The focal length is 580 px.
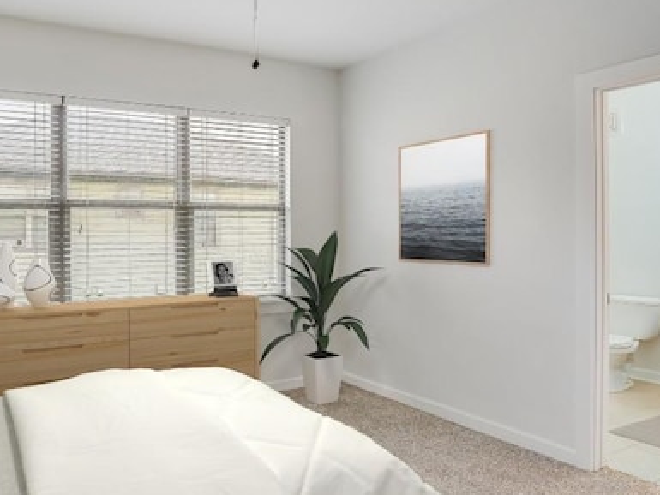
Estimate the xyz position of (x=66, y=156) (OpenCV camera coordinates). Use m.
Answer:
(-1.72, -0.59, 3.60)

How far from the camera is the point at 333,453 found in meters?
1.78

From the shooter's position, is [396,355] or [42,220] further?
[396,355]

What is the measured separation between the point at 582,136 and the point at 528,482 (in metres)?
1.77

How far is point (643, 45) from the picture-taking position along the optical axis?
2927 mm

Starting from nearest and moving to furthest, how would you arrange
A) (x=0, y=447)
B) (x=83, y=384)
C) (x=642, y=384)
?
1. (x=0, y=447)
2. (x=83, y=384)
3. (x=642, y=384)

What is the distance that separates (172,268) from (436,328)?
6.13ft

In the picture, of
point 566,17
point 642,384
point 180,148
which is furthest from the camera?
point 642,384

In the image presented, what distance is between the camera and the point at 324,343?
14.0ft

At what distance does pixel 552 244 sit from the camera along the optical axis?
3350 millimetres

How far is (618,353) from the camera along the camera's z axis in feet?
15.4

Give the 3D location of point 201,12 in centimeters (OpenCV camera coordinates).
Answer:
(-78, -141, 340)

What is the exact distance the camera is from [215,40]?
393cm

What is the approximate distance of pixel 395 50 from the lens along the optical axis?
168 inches

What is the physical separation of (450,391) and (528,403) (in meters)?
0.58

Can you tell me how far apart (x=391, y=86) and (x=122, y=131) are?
1.96 meters

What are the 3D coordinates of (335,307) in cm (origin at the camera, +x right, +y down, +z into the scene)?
(3, 48, 473)

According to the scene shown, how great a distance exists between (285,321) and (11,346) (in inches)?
82.2

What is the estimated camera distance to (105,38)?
3.69m

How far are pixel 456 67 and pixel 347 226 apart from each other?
152 cm

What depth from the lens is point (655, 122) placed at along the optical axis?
16.3 feet

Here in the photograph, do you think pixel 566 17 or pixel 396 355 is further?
pixel 396 355
